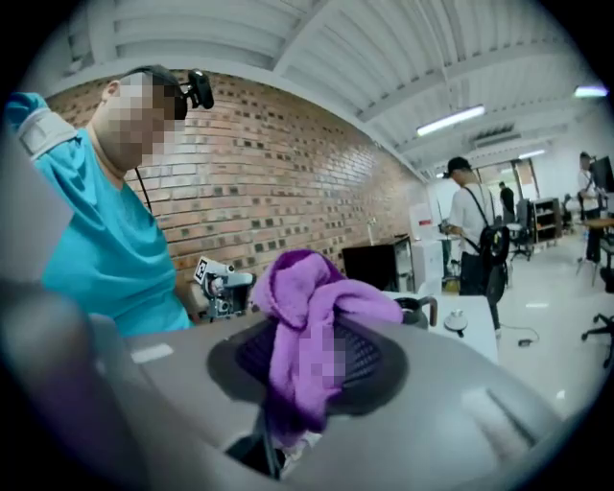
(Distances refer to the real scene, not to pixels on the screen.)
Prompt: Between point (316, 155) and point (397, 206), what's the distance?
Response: 1649 millimeters

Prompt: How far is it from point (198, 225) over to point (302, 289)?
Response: 678 millimeters

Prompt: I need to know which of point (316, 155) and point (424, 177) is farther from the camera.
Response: point (424, 177)

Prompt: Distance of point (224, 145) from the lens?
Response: 635 millimeters

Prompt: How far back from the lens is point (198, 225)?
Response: 556 millimeters

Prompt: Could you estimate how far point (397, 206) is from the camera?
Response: 2013 millimeters

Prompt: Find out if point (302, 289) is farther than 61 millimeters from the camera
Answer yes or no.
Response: yes

